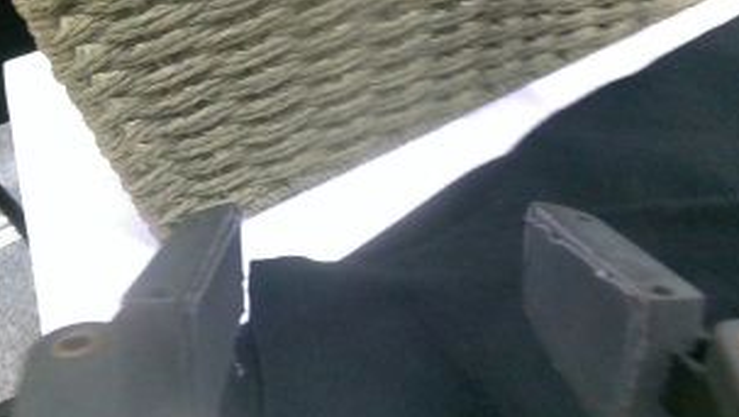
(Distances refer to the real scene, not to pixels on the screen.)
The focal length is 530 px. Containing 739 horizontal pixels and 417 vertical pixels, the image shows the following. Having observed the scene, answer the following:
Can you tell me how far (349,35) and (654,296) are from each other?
14.9 centimetres

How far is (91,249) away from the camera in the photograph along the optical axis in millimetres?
220

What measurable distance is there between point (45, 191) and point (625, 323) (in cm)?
25.9

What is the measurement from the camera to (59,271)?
0.215 meters

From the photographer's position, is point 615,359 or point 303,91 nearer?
point 615,359

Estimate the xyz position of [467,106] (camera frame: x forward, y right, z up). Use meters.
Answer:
(0.251, 0.045, 0.048)

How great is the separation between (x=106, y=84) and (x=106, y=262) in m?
0.089

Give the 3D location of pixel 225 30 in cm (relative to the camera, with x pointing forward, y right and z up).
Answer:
(17.0, -4.7, 5.8)

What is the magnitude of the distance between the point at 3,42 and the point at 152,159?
1.167 meters

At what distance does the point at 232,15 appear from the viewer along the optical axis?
168 millimetres

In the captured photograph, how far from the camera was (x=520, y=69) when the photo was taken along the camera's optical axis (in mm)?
258

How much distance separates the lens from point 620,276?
0.249 ft

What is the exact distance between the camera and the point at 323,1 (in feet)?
0.592

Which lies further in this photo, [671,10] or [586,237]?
[671,10]

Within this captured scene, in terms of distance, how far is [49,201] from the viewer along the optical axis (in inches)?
9.48

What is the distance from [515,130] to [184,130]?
148mm

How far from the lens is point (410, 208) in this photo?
0.735ft

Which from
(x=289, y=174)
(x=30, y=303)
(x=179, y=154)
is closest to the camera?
(x=179, y=154)

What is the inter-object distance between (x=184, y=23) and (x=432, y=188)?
120 mm

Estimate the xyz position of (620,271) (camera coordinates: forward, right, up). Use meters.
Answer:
(0.077, 0.035, -0.009)

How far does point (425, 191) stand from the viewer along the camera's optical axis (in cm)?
22.9

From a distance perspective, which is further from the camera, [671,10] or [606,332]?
[671,10]

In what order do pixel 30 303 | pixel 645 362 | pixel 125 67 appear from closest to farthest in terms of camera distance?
1. pixel 645 362
2. pixel 125 67
3. pixel 30 303
